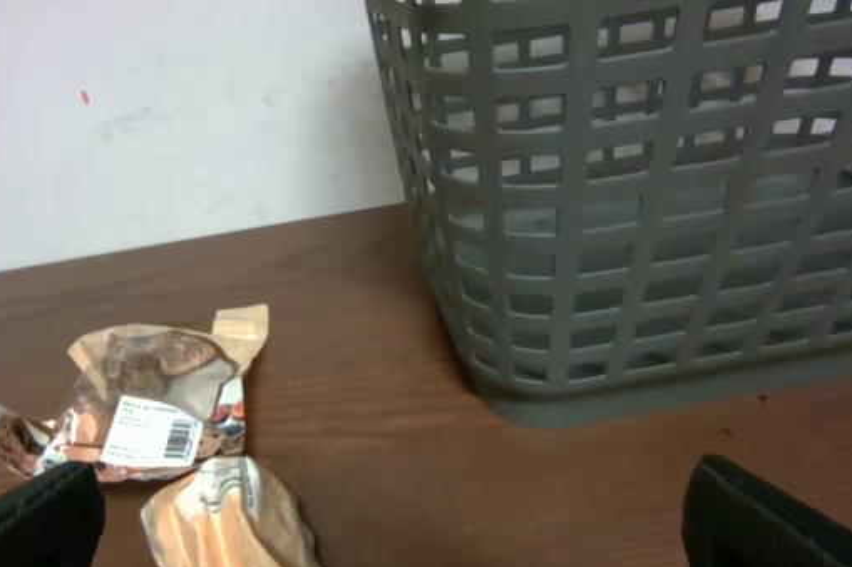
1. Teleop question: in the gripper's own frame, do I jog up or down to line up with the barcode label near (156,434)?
down
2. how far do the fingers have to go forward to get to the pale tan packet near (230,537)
0.084 meters
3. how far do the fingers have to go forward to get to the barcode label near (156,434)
0.169 meters
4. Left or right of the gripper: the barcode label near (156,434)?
left
